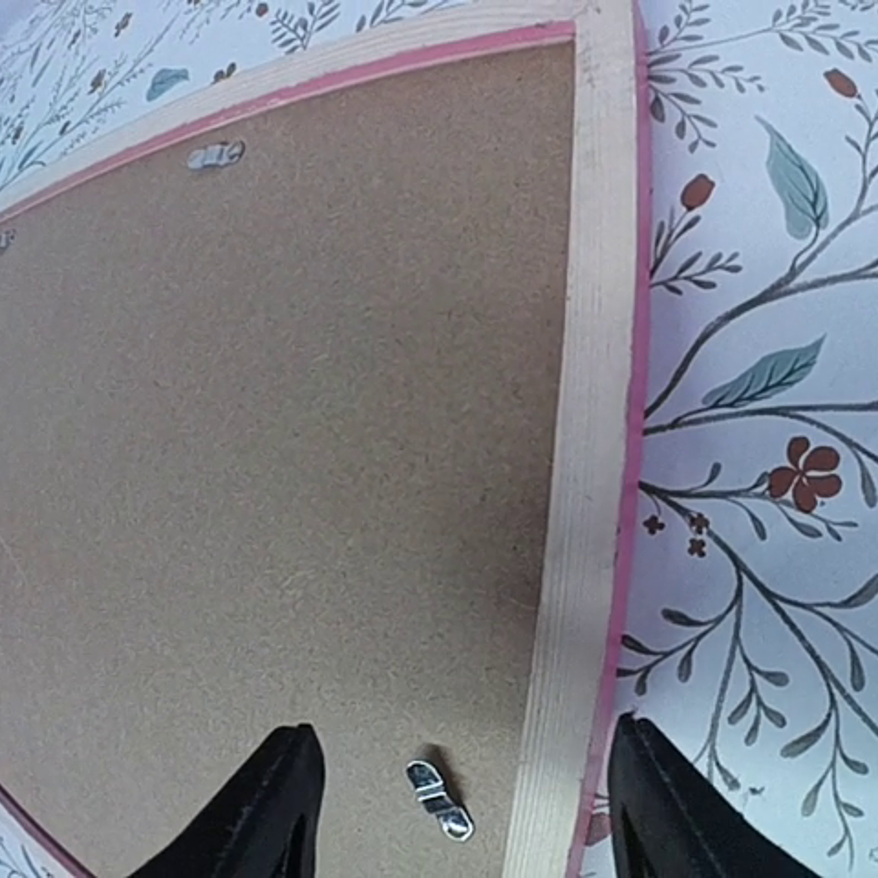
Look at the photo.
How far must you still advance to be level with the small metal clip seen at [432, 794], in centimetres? 2.2 centimetres.
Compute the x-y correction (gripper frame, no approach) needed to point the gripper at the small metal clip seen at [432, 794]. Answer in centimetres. Left by 0.6 centimetres, then down by 4.8 centimetres.
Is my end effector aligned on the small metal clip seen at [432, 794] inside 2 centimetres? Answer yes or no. No.
